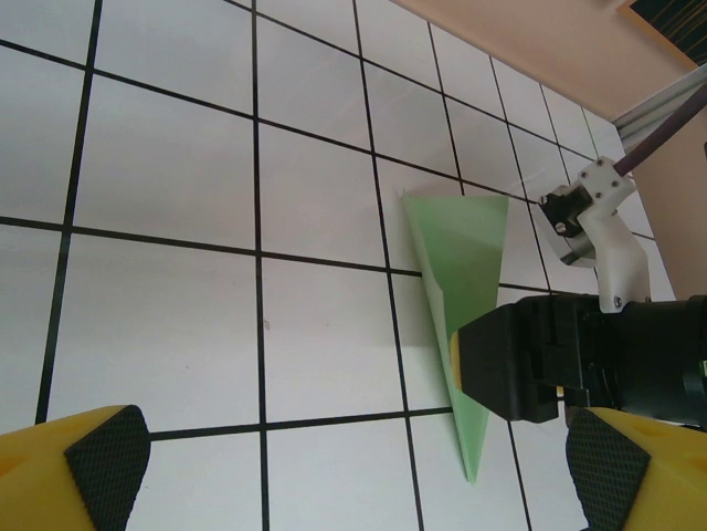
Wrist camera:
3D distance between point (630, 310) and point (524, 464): 17.8 cm.
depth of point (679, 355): 18.1 cm.
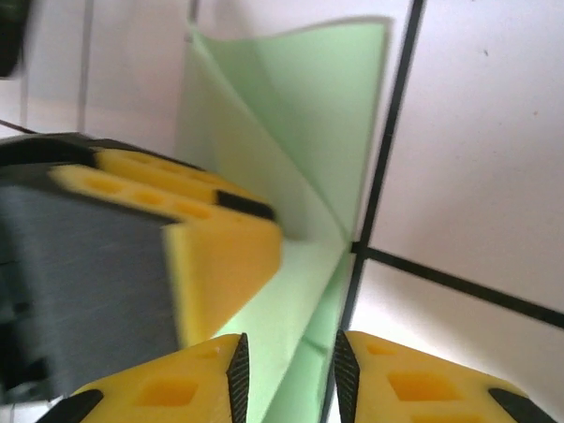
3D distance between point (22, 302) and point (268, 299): 7.5 cm.
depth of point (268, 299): 13.6 cm.
